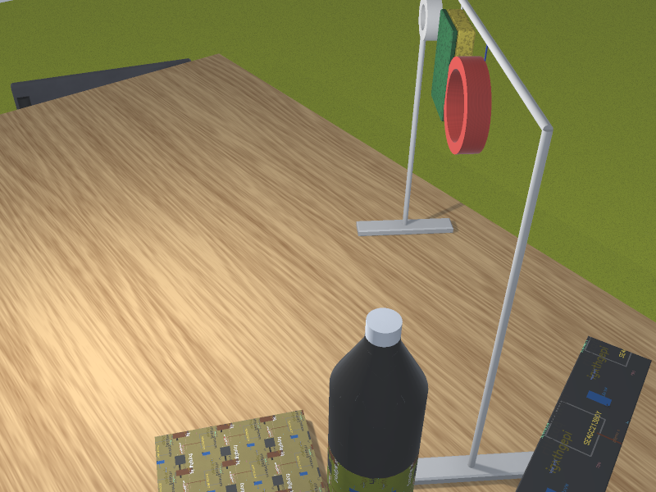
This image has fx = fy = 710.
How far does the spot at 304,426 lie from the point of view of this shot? 85.9 centimetres
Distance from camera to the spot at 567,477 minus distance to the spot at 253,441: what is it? -36.4 centimetres
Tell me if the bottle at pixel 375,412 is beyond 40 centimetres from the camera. Yes
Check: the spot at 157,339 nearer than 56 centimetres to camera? No
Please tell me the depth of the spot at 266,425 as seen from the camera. 86.1 centimetres
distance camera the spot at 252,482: 79.8 centimetres
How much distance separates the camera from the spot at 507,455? 83.9 centimetres
